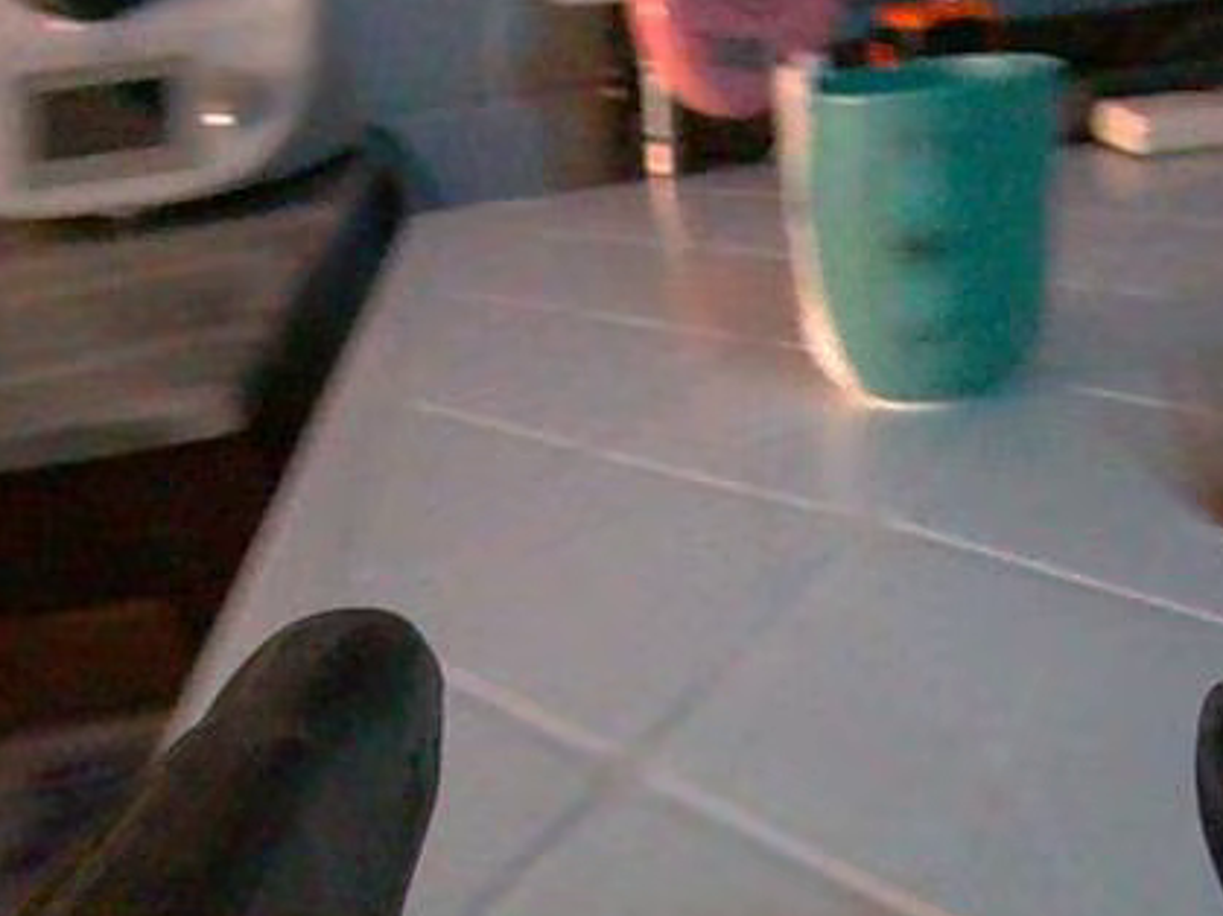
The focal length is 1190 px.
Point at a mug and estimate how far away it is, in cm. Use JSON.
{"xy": [920, 214], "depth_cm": 32.4}
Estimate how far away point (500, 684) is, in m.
0.261
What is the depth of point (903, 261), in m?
0.332
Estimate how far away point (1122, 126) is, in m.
0.659
